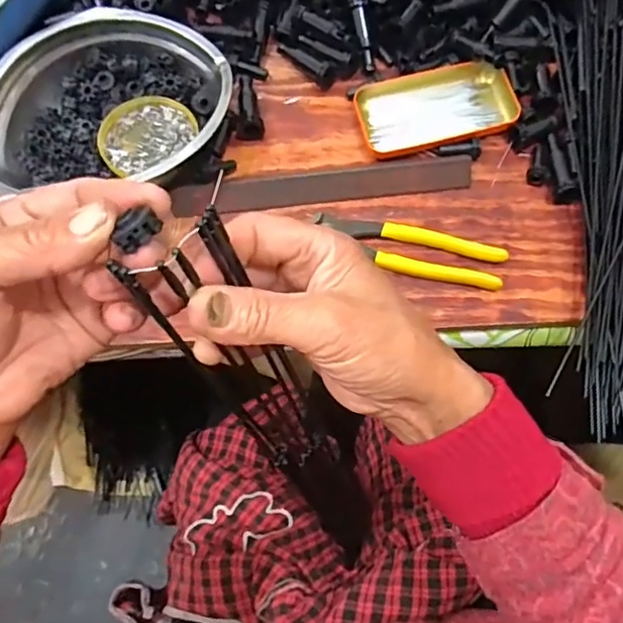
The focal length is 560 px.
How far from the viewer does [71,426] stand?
1.211 m

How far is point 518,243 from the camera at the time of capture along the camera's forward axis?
0.482 meters

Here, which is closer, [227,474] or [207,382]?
[227,474]

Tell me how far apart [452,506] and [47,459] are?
3.638ft

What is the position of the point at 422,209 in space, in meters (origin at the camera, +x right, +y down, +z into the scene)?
(0.100, -0.092, 0.500)

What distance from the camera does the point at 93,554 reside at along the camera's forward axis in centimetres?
116.8

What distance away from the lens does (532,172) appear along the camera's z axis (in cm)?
48.6

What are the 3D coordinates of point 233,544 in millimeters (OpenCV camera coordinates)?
(-73, 222, 542)

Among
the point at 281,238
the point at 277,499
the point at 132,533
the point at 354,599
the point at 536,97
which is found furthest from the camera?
the point at 132,533

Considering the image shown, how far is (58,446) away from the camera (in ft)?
3.914

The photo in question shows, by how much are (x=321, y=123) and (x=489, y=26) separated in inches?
7.54

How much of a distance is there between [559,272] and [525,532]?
26.5cm

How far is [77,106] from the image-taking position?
0.547m

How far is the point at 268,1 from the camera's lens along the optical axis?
1.881ft

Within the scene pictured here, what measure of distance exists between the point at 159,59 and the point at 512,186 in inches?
13.74

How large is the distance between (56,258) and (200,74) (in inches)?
15.16

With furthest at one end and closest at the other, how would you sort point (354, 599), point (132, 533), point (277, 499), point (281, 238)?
point (132, 533) → point (277, 499) → point (354, 599) → point (281, 238)

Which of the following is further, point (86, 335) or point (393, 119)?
point (393, 119)

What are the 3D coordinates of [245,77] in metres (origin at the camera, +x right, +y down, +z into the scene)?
(-0.063, -0.229, 0.558)

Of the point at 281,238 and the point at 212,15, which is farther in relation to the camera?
the point at 212,15

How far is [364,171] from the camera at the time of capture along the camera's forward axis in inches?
19.71

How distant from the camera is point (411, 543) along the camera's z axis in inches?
20.54

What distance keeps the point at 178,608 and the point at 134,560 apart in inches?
26.61
